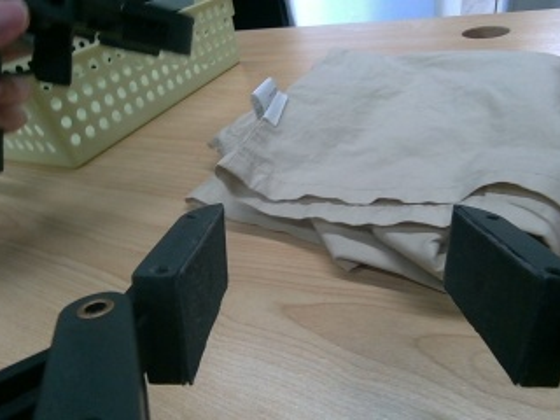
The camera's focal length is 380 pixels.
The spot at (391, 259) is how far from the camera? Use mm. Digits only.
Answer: 161
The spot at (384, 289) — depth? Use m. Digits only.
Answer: 0.164
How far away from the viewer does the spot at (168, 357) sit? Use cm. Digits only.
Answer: 7.2
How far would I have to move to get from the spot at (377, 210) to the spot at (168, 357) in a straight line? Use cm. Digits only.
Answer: 12.4
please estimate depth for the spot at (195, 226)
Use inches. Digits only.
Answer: 3.5
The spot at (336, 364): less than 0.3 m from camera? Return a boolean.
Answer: true
